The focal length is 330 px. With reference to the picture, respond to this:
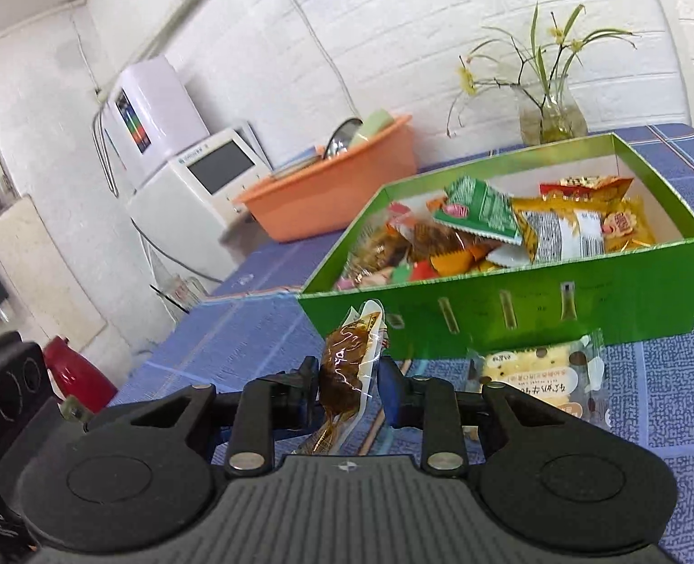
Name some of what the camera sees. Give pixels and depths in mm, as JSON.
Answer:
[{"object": "plant", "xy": [551, 117], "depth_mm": 374}, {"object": "cream cake packet", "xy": [542, 376], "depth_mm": 157}, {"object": "white appliance", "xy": [198, 181], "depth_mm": 679}, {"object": "green box", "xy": [574, 303], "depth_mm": 152}, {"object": "red flask", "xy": [75, 376], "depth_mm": 589}, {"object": "orange basin", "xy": [329, 185], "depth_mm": 466}]

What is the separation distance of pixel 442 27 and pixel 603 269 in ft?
1.770

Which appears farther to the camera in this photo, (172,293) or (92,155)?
(92,155)

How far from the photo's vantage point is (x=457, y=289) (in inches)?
7.11

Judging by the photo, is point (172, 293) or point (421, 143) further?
point (172, 293)

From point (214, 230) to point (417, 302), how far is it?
63.6cm

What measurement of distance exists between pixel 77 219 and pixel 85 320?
322 mm

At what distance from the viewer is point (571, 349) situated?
6.14 inches

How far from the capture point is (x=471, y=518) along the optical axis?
4.1 cm

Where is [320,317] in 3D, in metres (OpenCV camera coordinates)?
(-0.020, 0.026, 0.248)

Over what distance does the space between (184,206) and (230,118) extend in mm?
281

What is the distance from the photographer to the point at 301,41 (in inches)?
22.58

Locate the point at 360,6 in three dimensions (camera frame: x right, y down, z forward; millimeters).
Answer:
(24, -518, 477)

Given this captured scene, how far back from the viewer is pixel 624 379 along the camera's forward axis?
0.136 meters

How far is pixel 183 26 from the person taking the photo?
635 mm

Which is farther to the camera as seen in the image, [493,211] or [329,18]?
[329,18]

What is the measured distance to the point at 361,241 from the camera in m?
0.280

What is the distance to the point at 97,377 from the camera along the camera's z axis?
638mm
